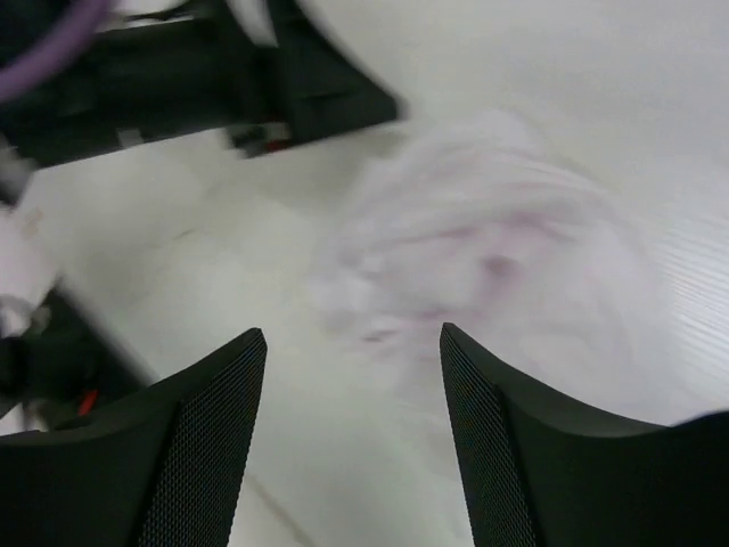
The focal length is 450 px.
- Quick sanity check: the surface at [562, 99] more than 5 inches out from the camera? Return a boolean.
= True
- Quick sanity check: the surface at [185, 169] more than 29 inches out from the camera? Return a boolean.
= False
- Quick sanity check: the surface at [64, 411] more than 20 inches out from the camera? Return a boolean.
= False
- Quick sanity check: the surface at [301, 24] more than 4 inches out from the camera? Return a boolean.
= True
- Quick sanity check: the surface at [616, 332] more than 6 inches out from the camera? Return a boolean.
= True
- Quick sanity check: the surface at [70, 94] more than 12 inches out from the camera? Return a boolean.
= False
